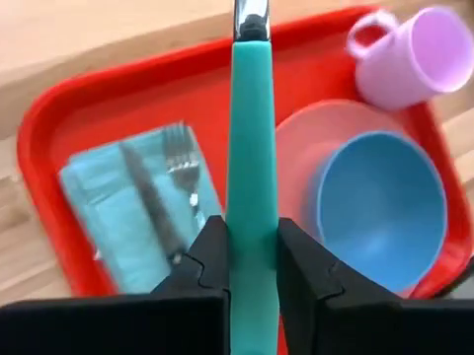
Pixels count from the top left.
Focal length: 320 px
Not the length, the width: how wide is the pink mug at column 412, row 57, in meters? Close to 0.08 meters.
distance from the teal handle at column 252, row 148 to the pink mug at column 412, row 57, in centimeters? I'd say 28 centimeters.
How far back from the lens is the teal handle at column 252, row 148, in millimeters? Maybe 98 millimeters.
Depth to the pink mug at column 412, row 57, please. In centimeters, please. It's about 30 centimeters away.
